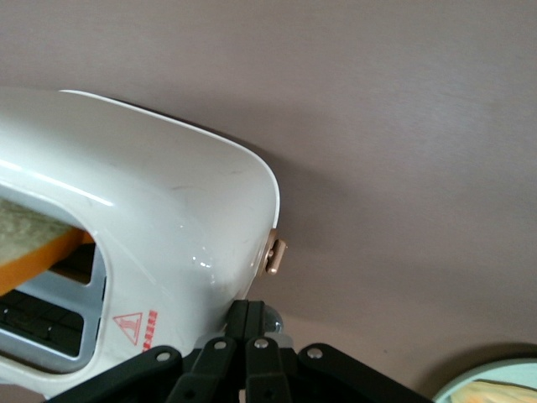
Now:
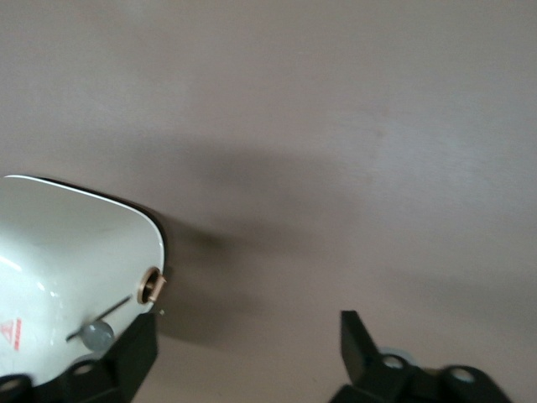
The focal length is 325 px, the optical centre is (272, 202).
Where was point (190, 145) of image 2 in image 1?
[254, 50]
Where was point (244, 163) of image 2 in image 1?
[329, 78]
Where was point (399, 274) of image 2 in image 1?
[515, 233]
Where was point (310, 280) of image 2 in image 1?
[398, 235]
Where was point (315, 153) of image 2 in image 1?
[430, 68]
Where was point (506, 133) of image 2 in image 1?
out of view
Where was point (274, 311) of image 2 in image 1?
[348, 272]
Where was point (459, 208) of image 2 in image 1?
out of view
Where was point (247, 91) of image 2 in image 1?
out of view
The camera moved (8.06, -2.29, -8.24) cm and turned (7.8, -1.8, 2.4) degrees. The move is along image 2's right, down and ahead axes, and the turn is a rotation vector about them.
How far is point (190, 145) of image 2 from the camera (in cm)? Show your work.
Same point in image 1: (254, 50)
Lens distortion: small
Corrected for the turn = (254, 50) rotated by (-7.8, 1.8, -2.4) degrees = (260, 102)
Shift in x = 260 - 190 = 70 px
Pixels from centre = 260 - 272 = -12 px
Depth = (focal length × move right - pixels from centre × move ahead) / shift = (325 × 8.06 - (-12) × (-8.24)) / 70 = (2619.5 - 98.88) / 70 = 2520.62 / 70 = 36.0 cm
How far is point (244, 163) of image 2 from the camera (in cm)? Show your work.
Same point in image 1: (329, 78)
Lens distortion: small
Corrected for the turn = (329, 78) rotated by (-7.8, 1.8, -2.4) degrees = (333, 124)
Shift in x = 333 - 244 = 89 px
Pixels from centre = 333 - 272 = 61 px
Depth = (focal length × move right - pixels from centre × move ahead) / shift = (325 × 8.06 - 61 × (-8.24)) / 89 = (2619.5 - (-502.64)) / 89 = 3122.14 / 89 = 35.1 cm
